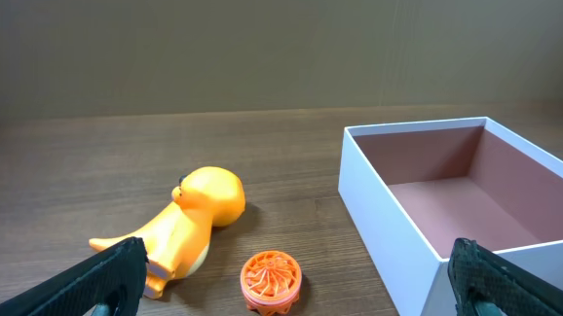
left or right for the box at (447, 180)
Going by the photo, right.
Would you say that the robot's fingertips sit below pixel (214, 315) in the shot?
No.
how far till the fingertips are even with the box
Around 293mm to go.
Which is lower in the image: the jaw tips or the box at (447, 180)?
The jaw tips are lower in the image.
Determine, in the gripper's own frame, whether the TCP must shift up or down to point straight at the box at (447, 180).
The gripper should go down.
